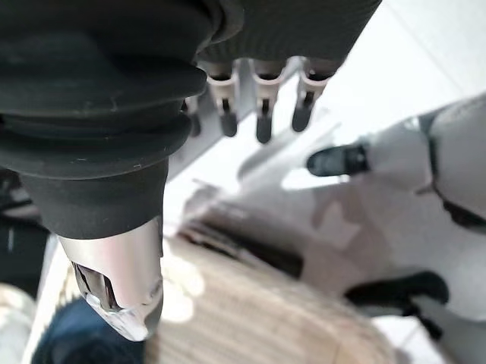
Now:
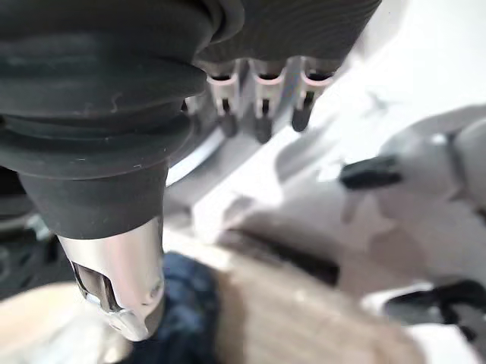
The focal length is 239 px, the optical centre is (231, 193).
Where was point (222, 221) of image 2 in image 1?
[183, 211]
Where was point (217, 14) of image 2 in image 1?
on the gripper
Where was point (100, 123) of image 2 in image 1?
on the gripper
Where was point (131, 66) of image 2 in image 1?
on the gripper
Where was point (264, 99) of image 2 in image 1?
on the gripper
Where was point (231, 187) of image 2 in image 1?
[194, 175]
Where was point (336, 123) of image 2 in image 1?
hidden
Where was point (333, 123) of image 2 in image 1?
hidden
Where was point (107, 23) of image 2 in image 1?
on the gripper
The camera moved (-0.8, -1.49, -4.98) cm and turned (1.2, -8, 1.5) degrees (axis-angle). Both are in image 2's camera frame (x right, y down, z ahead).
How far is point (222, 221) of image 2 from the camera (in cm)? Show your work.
Match in image 1: (183, 211)
Lens distortion: small
Without the rotation = (183, 211) rotated by (-1.2, 8, -1.5) degrees = (217, 216)
Parallax in x = 217 − 222 = -5 px, too small to triangulate
Depth by eye ≈ 67.1 cm
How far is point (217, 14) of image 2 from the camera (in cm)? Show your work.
Match in image 1: it moves with the camera, so can't triangulate
Depth by eye ≈ 6.2 cm
